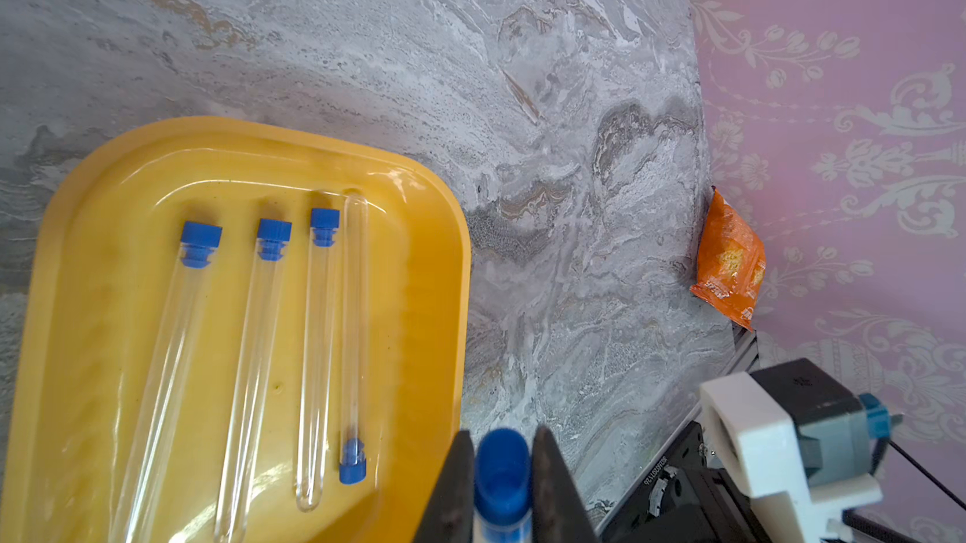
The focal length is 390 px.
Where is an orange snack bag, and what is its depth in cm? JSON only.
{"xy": [731, 247], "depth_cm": 48.1}
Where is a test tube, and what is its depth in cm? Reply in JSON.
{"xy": [132, 523], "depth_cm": 17.9}
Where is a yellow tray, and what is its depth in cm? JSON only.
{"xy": [225, 172], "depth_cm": 19.8}
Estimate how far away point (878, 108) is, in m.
0.456
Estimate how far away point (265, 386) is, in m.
0.213
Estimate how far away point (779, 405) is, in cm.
14.3
